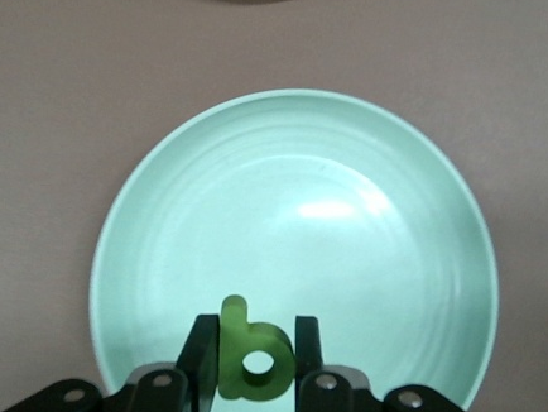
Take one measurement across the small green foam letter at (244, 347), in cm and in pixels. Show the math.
Real size ≈ 2.1 cm
Endpoints: (219, 347), (291, 349)
Size in pixels = sqrt((291 - 219)^2 + (349 - 347)^2) = 72 px
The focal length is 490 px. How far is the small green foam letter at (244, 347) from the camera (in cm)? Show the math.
Distance from the camera = focal length * real size / size in pixels = 490 * 2.1 / 72 = 14.3 cm
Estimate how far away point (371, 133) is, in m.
0.256
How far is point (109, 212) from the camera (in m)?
0.232
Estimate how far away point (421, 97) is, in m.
0.280
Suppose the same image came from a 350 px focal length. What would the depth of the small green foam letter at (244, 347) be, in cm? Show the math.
Distance from the camera = focal length * real size / size in pixels = 350 * 2.1 / 72 = 10.2 cm
